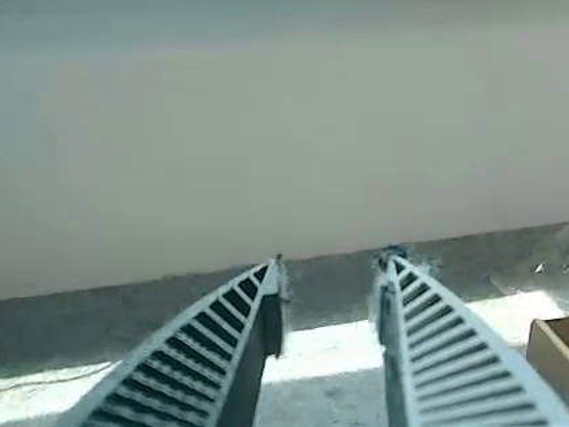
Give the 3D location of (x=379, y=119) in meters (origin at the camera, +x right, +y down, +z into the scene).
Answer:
(0.082, -0.081, 0.514)

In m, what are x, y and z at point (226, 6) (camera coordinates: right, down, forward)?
(-0.043, -0.156, 0.449)

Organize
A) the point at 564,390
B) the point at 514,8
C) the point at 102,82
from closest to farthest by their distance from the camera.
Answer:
the point at 564,390, the point at 102,82, the point at 514,8

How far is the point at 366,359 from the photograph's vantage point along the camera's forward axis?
420 millimetres

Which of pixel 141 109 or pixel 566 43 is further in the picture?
pixel 566 43

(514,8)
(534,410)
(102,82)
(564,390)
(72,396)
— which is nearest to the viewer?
(534,410)

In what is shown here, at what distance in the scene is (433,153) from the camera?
538 millimetres

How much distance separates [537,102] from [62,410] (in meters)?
0.456

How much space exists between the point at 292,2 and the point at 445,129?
0.179 m

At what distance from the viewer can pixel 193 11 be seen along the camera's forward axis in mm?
445

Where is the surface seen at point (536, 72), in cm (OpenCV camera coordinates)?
(22.6, -12.6, 52.7)

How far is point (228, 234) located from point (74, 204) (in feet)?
0.415

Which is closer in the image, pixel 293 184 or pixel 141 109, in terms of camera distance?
pixel 141 109

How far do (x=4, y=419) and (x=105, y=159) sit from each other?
0.636ft

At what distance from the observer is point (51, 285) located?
0.510 m

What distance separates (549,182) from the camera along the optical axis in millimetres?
580

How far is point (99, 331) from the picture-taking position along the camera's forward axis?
46.1cm

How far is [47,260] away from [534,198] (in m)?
0.447

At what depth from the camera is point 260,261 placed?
54.4 cm

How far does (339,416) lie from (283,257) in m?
0.196

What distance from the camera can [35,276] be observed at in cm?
50.4

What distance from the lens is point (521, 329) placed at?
442 mm

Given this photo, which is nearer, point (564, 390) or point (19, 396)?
point (564, 390)
